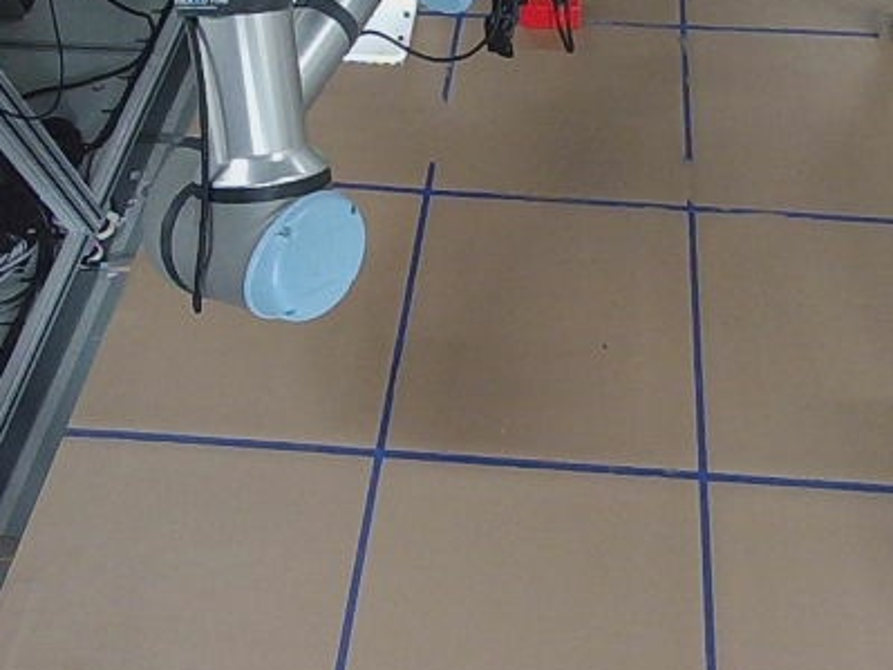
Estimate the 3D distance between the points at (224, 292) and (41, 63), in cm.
215.8
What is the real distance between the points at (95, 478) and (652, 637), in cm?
68.6
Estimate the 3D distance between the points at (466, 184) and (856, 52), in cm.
72.3
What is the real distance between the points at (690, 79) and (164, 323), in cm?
89.7
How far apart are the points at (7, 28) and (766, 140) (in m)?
2.35
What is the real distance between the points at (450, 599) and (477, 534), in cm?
7.5
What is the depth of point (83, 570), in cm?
94.5
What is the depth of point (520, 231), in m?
1.22
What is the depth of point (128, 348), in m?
1.10
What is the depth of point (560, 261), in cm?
118.6
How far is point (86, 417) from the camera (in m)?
1.05
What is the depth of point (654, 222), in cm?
122.6
